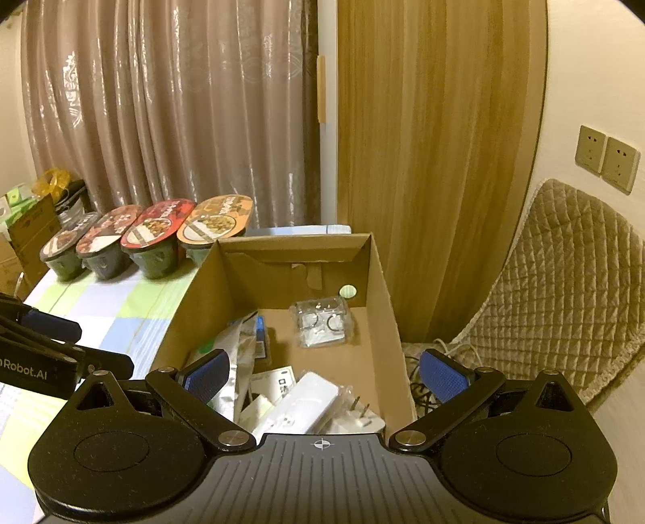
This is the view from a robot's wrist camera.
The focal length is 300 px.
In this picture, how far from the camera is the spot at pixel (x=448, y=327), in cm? Around 81.4 centimeters
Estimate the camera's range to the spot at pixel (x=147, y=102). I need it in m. Around 0.945 meters
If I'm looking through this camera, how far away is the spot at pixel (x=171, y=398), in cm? Around 6.9 centimeters
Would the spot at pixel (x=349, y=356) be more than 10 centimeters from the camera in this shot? Yes
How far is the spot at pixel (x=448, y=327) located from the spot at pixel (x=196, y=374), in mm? Around 840 millimeters
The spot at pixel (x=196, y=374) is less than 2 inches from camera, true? No
